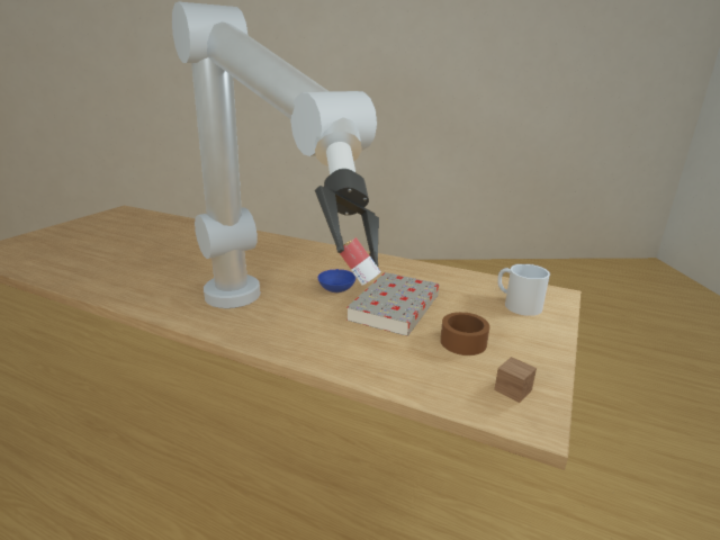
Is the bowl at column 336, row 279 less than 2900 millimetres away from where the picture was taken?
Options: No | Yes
Yes
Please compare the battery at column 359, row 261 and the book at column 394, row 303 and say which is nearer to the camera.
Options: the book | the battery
the battery
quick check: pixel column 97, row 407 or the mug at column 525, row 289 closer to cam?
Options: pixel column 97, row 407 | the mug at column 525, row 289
the mug at column 525, row 289
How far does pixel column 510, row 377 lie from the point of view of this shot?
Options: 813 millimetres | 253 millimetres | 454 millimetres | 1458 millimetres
813 millimetres
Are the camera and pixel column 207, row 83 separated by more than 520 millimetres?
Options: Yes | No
Yes
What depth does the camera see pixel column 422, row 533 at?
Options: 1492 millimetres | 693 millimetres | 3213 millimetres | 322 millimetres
1492 millimetres
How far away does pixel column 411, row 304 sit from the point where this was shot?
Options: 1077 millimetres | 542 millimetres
1077 millimetres
